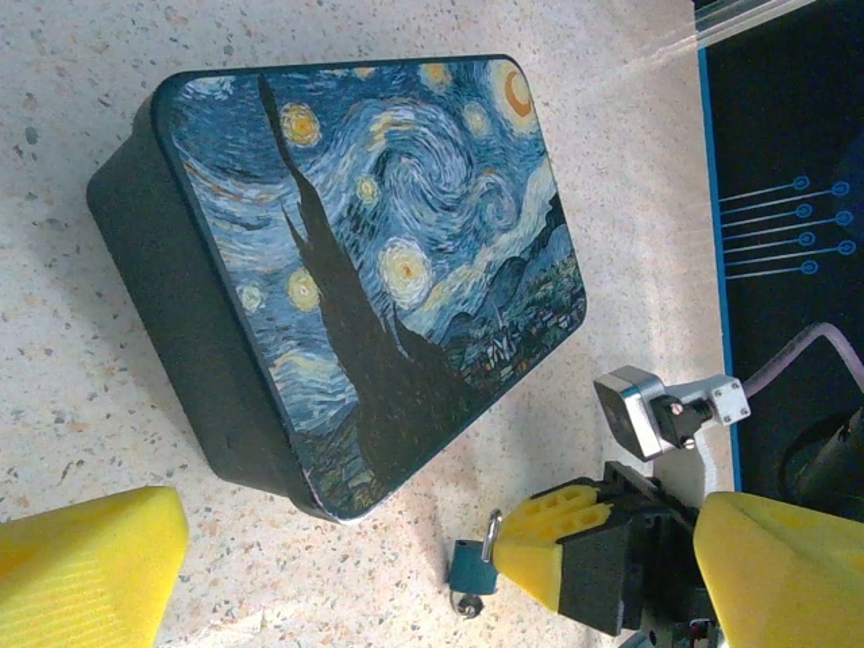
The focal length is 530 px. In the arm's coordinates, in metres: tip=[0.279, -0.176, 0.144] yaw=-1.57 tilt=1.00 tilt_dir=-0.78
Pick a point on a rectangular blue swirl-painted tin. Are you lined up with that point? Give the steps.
Rectangular blue swirl-painted tin: pixel (340, 243)
Where the gripper would land if it went straight down: (160, 462)
Gap right in the picture ≈ 0.018 m
Gap up in the picture ≈ 0.068 m
Picture right, in the arm's axes = (cos(yaw), sin(yaw)) = (cos(-1.57), sin(-1.57)) = (0.001, -1.000)
Picture up, in the arm's axes = (-sin(yaw), cos(yaw)) = (1.000, 0.001)
Move = gap right * picture right + gap up * picture up = 0.018 * (0.001, -1.000) + 0.068 * (1.000, 0.001) = (0.068, -0.018) m
New position = tip + move = (0.279, -0.176) + (0.068, -0.018) = (0.347, -0.194) m
Distance to move = sqrt(0.068^2 + (-0.018)^2) = 0.070 m
Lined up (within 0.02 m)? 0.070 >= 0.02, so no
